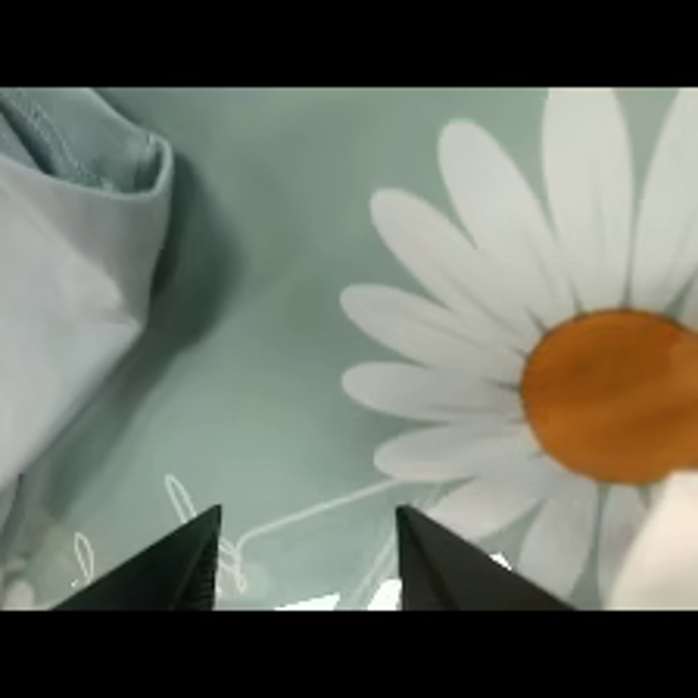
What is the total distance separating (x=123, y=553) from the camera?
0.240m

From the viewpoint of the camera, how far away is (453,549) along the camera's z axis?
16.1 centimetres

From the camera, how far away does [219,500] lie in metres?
0.204

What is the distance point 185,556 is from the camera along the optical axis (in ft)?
0.513

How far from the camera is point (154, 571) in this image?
0.147 metres

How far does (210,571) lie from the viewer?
0.179 metres

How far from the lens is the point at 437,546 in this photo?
0.540 feet

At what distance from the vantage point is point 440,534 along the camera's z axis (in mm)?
168
